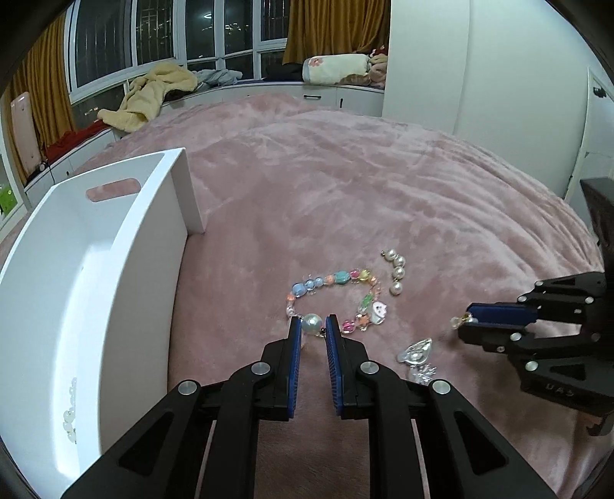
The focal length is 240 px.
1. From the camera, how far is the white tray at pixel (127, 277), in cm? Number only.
9.5
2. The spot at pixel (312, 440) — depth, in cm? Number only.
11.9
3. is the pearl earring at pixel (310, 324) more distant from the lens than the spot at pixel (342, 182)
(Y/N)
N
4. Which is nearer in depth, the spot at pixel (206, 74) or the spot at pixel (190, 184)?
spot at pixel (190, 184)
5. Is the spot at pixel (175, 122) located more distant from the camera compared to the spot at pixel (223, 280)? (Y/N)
Y
